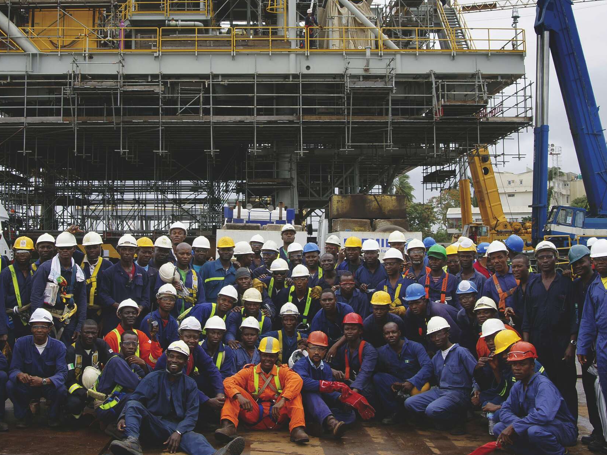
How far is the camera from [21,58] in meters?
23.9

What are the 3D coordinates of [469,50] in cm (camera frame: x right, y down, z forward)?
(625, -671, 2544)

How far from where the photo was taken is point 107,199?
1224 inches

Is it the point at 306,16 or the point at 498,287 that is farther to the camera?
the point at 306,16

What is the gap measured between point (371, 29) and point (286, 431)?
837 inches

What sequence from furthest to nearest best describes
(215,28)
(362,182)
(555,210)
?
(362,182), (215,28), (555,210)

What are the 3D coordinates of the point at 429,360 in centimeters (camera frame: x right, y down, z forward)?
(132, 141, 709)

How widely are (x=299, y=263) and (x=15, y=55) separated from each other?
18744mm

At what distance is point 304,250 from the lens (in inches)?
381

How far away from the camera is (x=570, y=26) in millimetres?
22279

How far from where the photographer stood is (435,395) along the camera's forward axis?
6792mm

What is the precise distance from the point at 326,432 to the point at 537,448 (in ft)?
6.41

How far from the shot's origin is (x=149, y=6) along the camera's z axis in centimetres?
2922

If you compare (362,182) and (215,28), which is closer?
(215,28)

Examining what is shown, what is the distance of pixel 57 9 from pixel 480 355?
24.7 meters

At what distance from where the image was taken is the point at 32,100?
83.4ft

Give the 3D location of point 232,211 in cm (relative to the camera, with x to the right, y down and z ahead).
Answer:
(-193, -43, 1787)

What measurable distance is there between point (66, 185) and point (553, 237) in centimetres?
1982

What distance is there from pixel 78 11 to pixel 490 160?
18.0 meters

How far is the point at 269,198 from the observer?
26.6 meters

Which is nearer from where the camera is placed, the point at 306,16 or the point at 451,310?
the point at 451,310

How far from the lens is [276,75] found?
972 inches

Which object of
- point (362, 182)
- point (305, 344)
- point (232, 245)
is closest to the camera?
point (305, 344)
